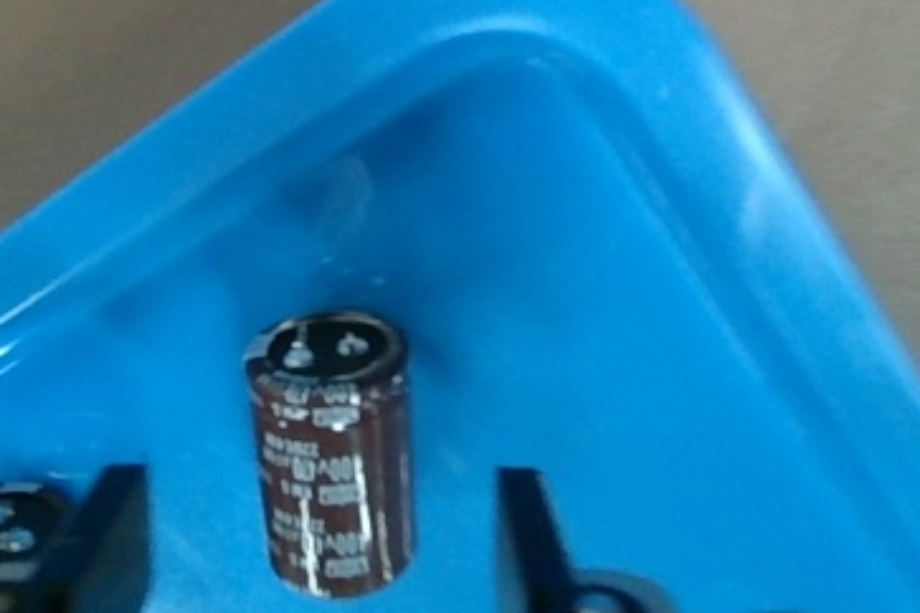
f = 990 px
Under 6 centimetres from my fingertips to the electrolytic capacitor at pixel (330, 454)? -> Yes
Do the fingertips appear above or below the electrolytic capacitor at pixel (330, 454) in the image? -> Below
